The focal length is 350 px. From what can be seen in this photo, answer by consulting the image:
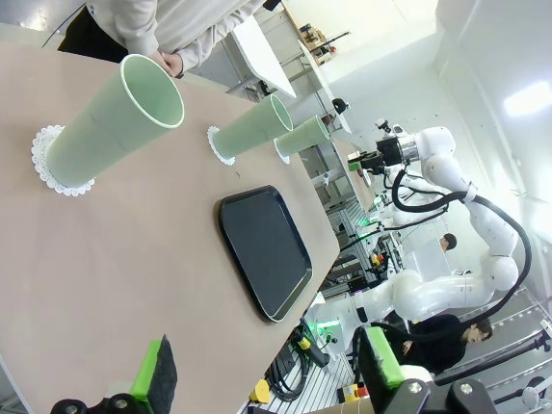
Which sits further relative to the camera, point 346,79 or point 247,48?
point 346,79

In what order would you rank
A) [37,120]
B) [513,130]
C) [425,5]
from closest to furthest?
[37,120] → [513,130] → [425,5]

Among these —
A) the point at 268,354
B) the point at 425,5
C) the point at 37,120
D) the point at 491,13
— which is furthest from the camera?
the point at 425,5

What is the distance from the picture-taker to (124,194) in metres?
0.44

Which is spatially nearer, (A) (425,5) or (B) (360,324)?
(B) (360,324)

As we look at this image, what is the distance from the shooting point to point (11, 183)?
0.944ft

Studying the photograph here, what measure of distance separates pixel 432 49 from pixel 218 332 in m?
4.61

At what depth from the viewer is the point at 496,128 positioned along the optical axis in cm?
345.7

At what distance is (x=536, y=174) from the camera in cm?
295.0

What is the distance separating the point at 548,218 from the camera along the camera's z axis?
300.4 cm

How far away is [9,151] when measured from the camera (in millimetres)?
294

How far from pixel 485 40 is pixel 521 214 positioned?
2.49 metres

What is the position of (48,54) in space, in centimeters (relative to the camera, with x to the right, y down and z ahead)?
(-31.6, -21.7, 38.2)

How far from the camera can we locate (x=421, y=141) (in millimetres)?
970

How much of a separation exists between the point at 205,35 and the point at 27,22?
131.7cm

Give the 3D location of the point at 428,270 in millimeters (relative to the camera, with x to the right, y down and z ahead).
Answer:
(1268, 516, 2684)

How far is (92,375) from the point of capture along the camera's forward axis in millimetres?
292

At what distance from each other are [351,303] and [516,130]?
121.07 inches

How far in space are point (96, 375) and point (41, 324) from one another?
7.9 cm

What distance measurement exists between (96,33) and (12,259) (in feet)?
2.07

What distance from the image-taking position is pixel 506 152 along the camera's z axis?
3496 mm

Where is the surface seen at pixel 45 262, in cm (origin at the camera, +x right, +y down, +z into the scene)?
(-23.4, 5.4, 29.8)

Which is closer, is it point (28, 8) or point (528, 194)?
point (28, 8)
